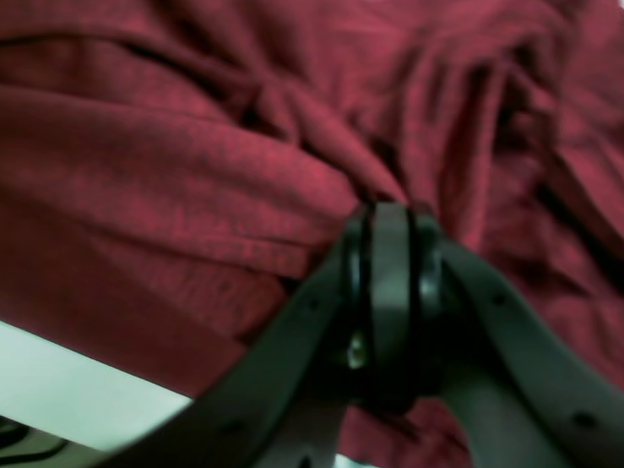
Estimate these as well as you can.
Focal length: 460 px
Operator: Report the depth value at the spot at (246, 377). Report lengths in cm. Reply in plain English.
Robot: The estimated depth of the spot at (246, 377) from the camera is 6.9 cm.
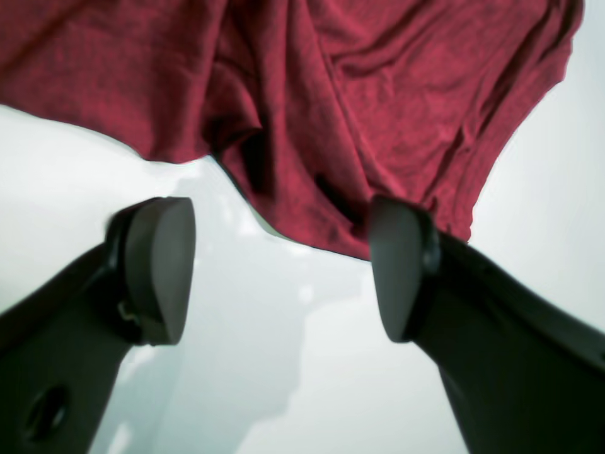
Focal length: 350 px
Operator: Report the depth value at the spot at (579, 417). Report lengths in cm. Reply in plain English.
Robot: The estimated depth of the spot at (579, 417) from the camera is 5.1 cm.
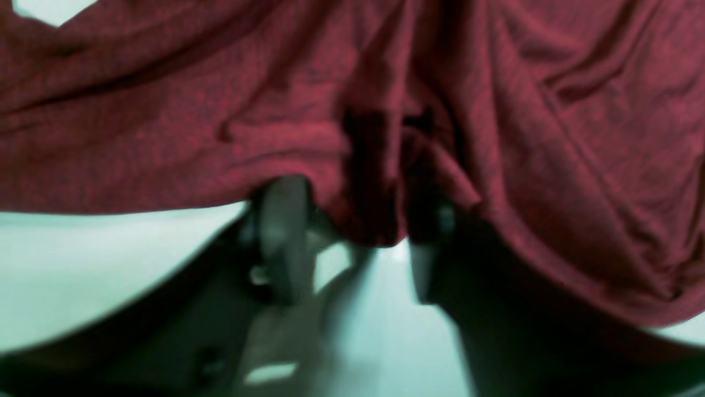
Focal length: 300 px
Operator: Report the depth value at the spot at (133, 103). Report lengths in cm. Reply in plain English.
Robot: The estimated depth of the spot at (133, 103) from the camera is 8.8 cm.
